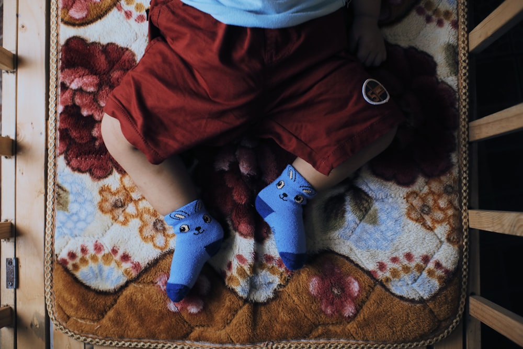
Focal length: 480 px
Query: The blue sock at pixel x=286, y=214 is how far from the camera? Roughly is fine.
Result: 55 centimetres, roughly.
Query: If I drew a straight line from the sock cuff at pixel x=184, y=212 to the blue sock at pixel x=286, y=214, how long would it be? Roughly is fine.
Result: ~12 centimetres
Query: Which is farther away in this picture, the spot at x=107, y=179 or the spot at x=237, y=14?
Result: Looks like the spot at x=107, y=179.
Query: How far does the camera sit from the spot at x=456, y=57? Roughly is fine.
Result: Roughly 59 centimetres.
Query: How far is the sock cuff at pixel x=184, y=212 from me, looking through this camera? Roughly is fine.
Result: About 54 centimetres.
